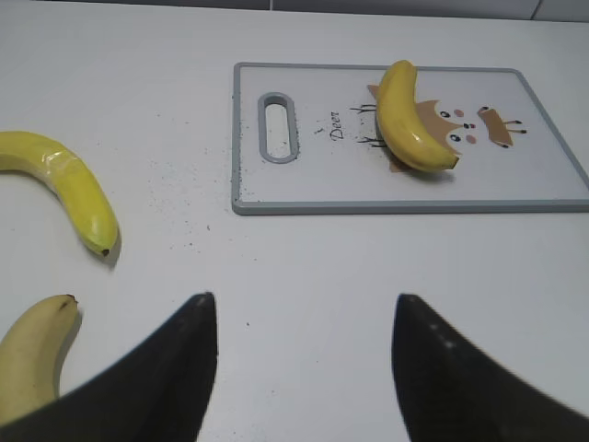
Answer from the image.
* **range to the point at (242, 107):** 0.497 m.
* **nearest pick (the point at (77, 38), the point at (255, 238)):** The point at (255, 238).
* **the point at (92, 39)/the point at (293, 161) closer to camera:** The point at (293, 161).
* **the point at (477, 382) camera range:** 0.078 m.
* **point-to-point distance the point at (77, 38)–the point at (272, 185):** 0.344 m.
